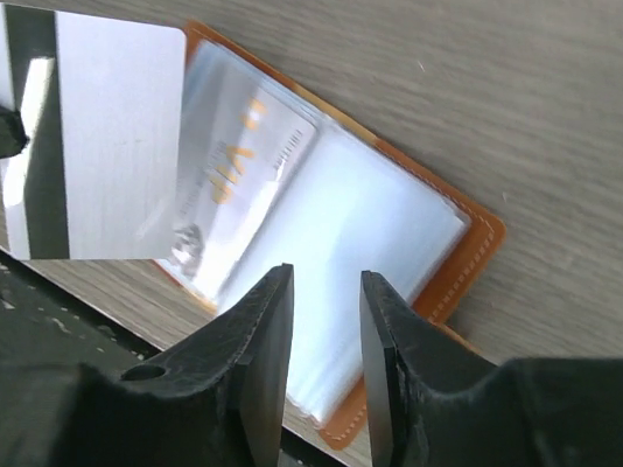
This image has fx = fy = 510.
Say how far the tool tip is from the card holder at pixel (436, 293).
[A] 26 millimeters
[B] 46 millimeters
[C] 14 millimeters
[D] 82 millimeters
B
